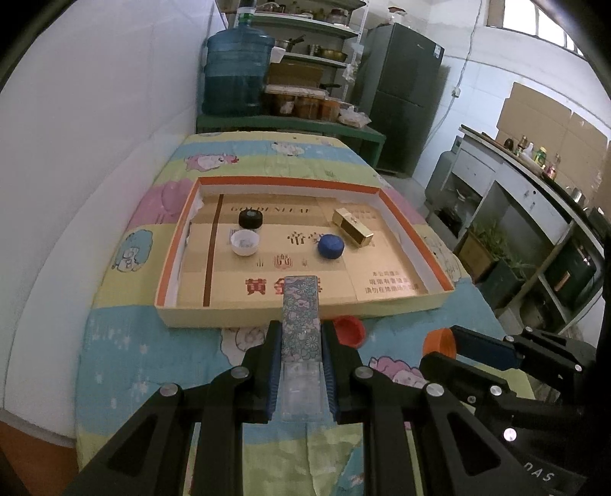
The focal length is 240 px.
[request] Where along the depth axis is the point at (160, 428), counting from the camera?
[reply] 4.7 cm.
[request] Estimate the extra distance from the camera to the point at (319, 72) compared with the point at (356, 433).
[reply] 64.1 cm.
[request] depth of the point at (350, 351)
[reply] 9.2 cm.
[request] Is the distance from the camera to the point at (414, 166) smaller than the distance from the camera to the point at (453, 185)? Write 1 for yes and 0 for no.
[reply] 0
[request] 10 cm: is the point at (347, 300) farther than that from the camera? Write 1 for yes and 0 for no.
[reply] 1
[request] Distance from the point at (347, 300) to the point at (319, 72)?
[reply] 105.7 cm.
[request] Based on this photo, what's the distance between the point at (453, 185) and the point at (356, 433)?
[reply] 157.6 cm.
